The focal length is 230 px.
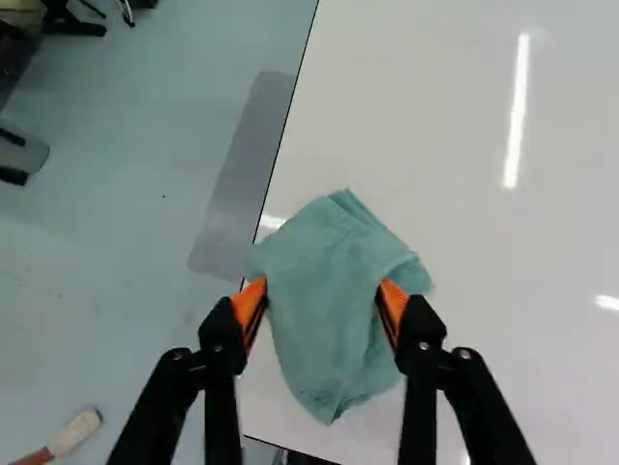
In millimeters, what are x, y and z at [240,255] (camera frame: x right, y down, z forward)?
(-373, 64, 1087)

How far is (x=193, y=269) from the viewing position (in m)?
1.10

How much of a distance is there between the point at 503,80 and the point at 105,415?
1737 millimetres

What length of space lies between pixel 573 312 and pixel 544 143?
20.7 centimetres

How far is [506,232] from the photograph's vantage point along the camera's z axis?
27.1 centimetres

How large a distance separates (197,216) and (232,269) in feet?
1.09

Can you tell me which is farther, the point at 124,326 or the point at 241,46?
the point at 241,46

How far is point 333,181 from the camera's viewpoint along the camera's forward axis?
30.0cm

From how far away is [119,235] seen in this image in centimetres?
117.5

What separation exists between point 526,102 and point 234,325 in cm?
43.3

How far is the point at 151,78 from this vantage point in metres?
1.35

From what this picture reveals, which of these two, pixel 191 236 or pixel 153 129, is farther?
pixel 153 129

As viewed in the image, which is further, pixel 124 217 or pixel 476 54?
pixel 124 217

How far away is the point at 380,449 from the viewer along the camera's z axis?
0.792ft

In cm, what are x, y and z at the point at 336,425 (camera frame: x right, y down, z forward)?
(1.8, 20.0, 24.9)

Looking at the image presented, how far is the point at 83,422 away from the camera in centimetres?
97.6

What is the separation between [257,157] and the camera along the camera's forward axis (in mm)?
1176
